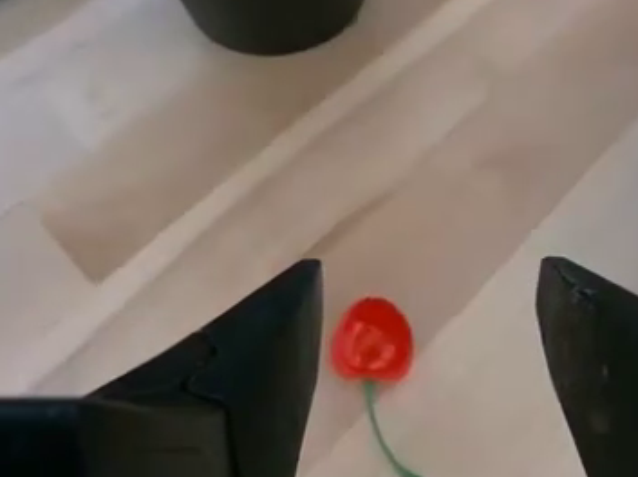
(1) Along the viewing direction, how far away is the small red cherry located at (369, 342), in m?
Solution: 0.171 meters
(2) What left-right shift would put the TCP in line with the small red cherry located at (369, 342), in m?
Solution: left 0.008 meters
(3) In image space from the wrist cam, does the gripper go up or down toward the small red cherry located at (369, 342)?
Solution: down
